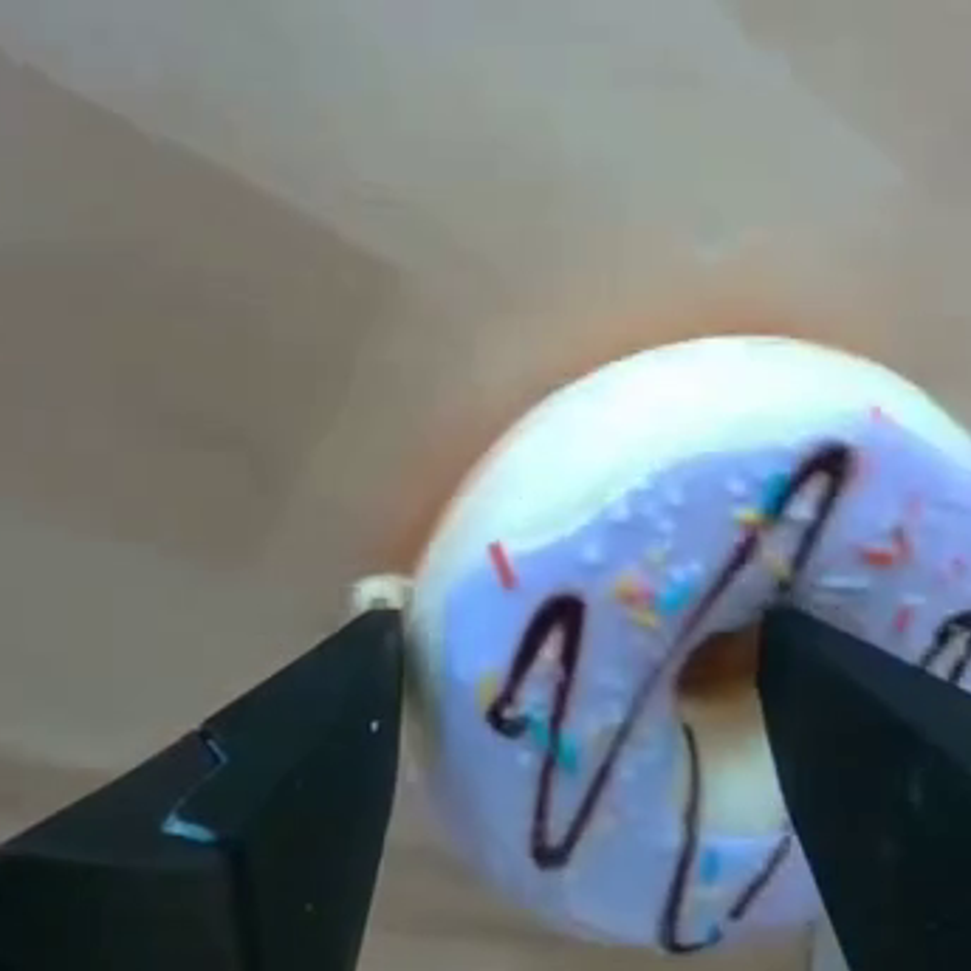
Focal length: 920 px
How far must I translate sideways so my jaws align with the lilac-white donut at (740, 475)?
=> 13 millimetres to the right.
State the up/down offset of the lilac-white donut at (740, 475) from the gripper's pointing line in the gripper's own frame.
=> 25 millimetres up.
